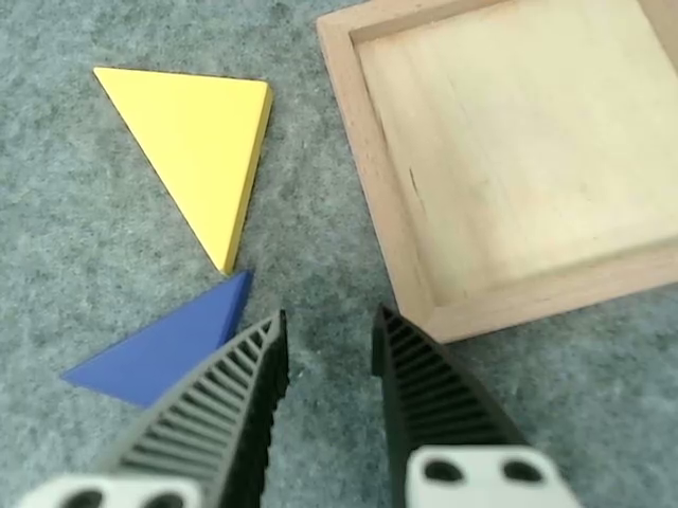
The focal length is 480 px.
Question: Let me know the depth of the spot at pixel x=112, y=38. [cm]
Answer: 17.3

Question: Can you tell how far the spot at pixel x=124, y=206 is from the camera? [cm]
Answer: 16.0

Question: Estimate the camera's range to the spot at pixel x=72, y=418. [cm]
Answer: 14.8

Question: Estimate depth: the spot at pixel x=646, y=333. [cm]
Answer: 13.3

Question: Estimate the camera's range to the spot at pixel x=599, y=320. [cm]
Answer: 13.5

